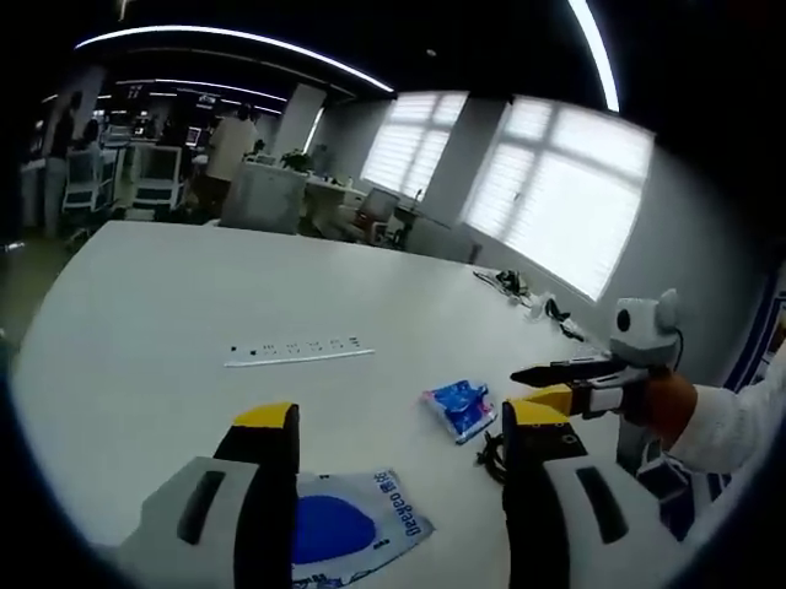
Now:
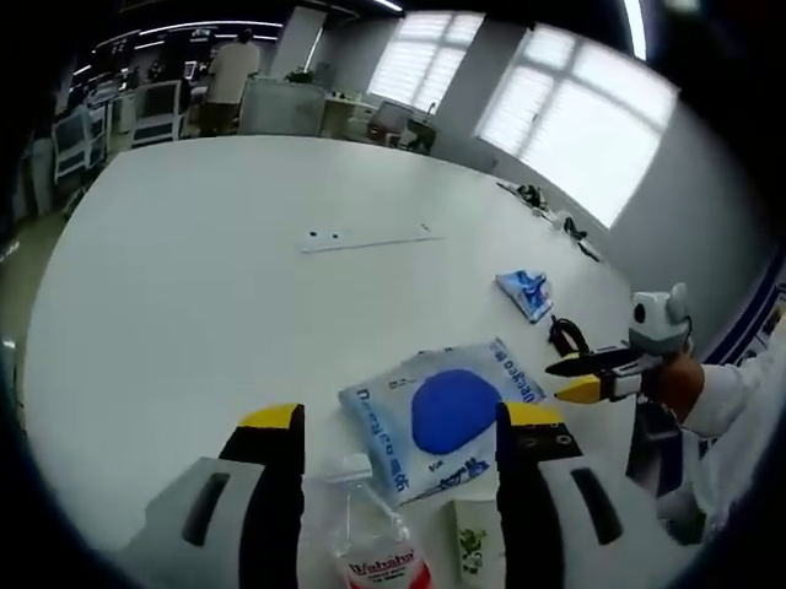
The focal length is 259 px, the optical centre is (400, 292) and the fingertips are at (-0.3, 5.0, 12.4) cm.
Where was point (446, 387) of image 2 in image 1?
[314, 510]
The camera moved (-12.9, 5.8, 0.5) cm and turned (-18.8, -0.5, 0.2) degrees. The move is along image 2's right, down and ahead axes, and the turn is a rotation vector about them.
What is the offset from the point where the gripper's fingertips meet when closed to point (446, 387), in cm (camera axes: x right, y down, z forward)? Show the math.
Same point in image 1: (314, 510)
Lens distortion: too large to triangulate
Depth by eye ~ 23.8 cm
Right of the camera ~ 4.5 cm
Down from the camera ~ 9.3 cm
Offset = (right, down, depth) - fingertips = (4.5, 9.3, 23.8) - (-0.3, 5.0, 12.4) = (4.8, 4.3, 11.4) cm
Is that point where the fingertips would close? no
